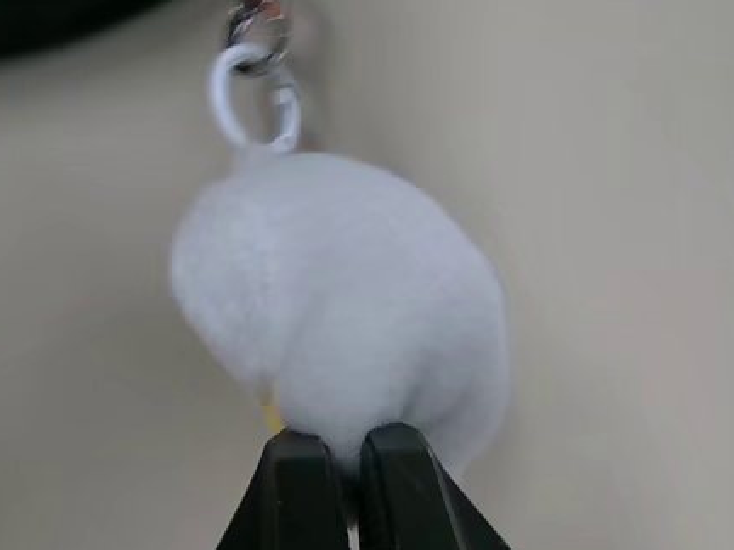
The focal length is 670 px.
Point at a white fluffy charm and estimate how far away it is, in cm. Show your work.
Pixel: (327, 280)
Edges: (238, 379), (413, 185)
Size in the image = √((413 - 238)² + (379 - 185)²) = 261 px
Real size ≈ 3.9 cm
Depth = focal length × real size / size in the image = 670 × 3.9 / 261 = 10.0 cm
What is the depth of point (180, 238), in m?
0.10
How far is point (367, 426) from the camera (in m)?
0.08
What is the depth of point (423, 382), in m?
0.09
